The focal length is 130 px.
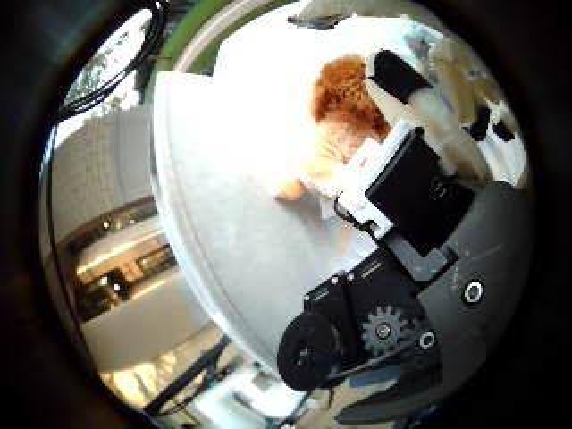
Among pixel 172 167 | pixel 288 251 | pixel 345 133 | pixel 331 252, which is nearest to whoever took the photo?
pixel 172 167

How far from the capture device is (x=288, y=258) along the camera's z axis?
112 millimetres

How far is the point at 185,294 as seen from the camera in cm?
266.7

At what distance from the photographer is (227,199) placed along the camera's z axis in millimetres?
86

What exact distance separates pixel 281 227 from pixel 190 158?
8.6cm

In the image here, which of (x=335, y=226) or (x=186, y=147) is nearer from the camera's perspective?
(x=186, y=147)

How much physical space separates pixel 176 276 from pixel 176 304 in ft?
3.299

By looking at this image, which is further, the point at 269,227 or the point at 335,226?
the point at 335,226

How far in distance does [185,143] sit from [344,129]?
0.354 feet

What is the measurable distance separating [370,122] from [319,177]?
5.6 cm

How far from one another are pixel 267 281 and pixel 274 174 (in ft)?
0.302

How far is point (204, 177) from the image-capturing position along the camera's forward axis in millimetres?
77

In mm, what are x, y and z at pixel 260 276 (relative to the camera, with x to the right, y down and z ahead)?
(-17, 45, 88)

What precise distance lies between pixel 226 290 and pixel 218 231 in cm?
3.5

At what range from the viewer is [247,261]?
0.277ft

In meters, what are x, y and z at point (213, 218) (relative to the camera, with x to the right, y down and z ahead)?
(-0.043, 0.005, 0.075)

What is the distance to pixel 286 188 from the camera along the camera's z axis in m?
0.114

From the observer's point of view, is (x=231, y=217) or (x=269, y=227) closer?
(x=231, y=217)

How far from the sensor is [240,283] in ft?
0.250

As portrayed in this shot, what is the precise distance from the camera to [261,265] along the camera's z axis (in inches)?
3.60

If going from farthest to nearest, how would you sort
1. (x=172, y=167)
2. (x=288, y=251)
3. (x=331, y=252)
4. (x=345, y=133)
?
(x=331, y=252)
(x=288, y=251)
(x=345, y=133)
(x=172, y=167)

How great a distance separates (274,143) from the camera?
14.2 centimetres

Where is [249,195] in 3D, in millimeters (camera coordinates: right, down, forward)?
(-27, -12, 99)
